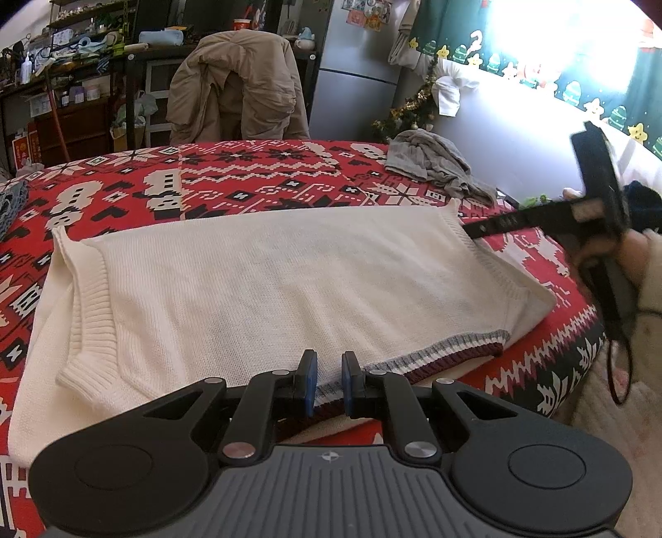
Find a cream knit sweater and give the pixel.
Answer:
(269, 282)

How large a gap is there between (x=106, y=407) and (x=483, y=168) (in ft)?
4.984

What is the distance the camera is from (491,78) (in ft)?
3.106

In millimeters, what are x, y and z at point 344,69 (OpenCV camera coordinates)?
(73, -1182, 1355)

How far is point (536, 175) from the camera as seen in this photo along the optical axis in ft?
3.232

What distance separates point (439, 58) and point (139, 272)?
63.92 inches

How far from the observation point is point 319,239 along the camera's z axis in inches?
10.08

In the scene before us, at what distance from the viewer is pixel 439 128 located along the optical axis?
1.380 m

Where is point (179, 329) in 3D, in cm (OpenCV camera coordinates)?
(-9.0, 2.4, 16.6)

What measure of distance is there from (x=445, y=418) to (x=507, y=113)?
141.7 cm

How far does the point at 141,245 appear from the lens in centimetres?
21.0

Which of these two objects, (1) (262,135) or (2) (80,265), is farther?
(1) (262,135)

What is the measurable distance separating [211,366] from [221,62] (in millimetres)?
1106

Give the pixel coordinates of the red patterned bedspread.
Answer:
(248, 182)

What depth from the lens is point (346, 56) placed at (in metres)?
1.308

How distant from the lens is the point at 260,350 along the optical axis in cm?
16.8

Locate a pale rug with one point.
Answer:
(600, 414)

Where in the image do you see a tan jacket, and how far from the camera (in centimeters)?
[236, 87], 91.6 centimeters

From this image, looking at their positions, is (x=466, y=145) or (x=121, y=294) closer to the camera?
(x=121, y=294)

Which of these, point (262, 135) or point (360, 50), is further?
point (360, 50)

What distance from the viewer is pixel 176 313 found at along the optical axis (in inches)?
6.81
